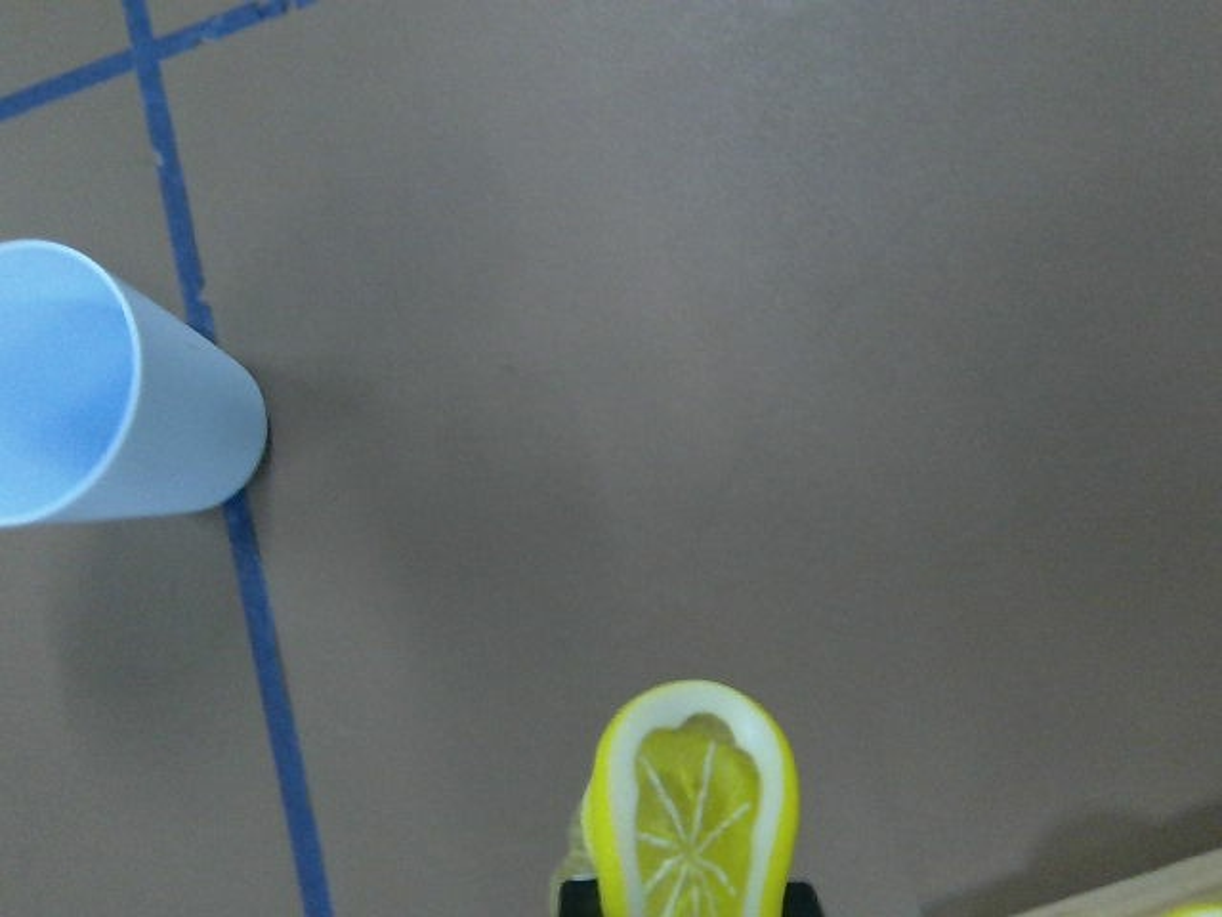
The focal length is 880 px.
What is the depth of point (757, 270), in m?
0.296
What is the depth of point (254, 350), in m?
0.318
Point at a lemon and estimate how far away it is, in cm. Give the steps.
Location: (690, 807)
Opposite edges: (585, 798), (797, 798)
Span in pixels = 797 - 585 = 212 px
Real span: about 3.6 cm
Distance = focal length * real span / span in pixels = 880 * 3.6 / 212 = 14.9 cm
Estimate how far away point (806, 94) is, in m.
0.302
